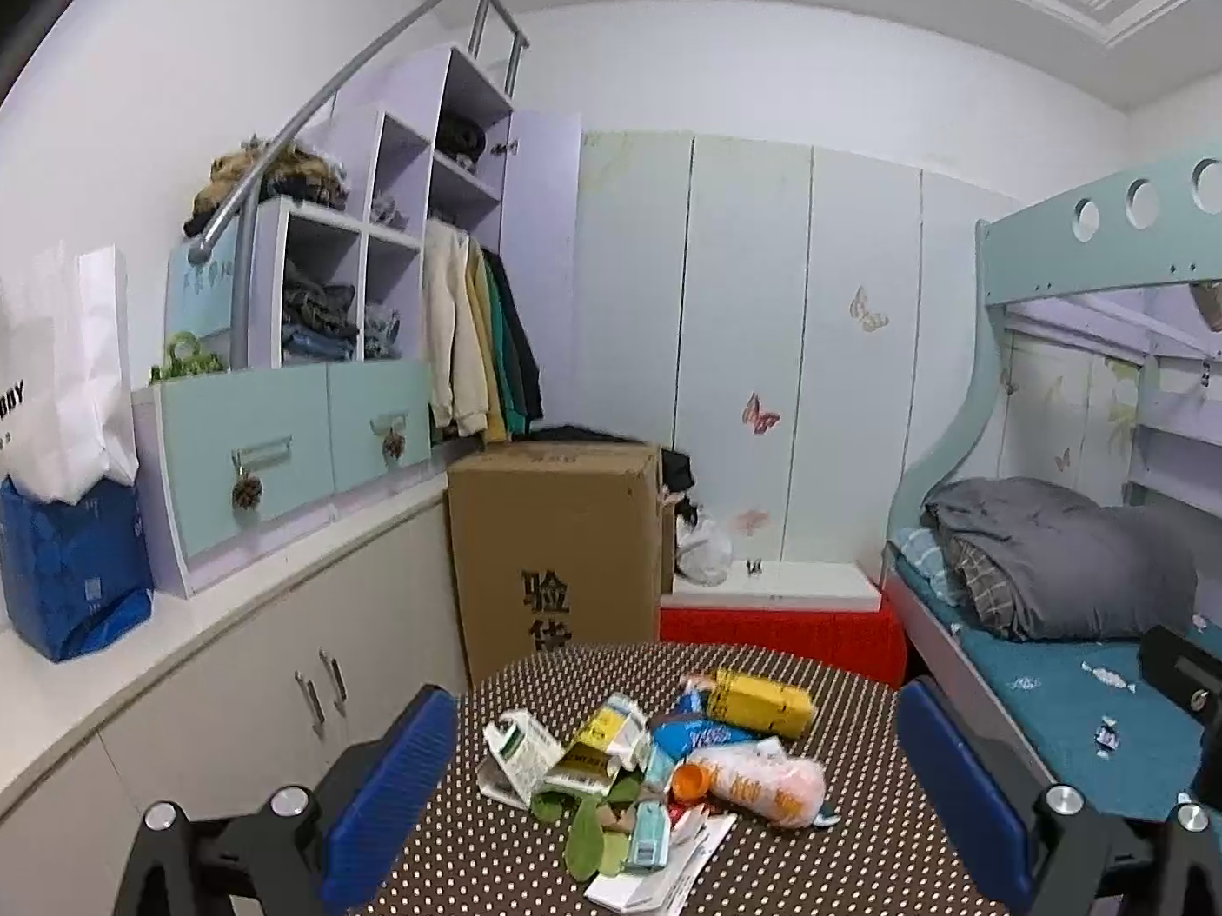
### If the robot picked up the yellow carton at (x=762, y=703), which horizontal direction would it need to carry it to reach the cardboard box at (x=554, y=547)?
left

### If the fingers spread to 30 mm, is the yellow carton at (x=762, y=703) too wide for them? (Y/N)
Y

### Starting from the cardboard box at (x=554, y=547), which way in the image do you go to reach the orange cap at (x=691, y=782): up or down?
down

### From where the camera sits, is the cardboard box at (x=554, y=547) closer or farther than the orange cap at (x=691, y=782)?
farther

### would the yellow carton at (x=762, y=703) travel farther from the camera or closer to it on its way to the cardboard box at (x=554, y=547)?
farther

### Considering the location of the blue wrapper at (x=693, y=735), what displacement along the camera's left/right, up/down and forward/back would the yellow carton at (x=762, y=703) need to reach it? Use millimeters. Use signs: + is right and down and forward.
-62, 27, -7

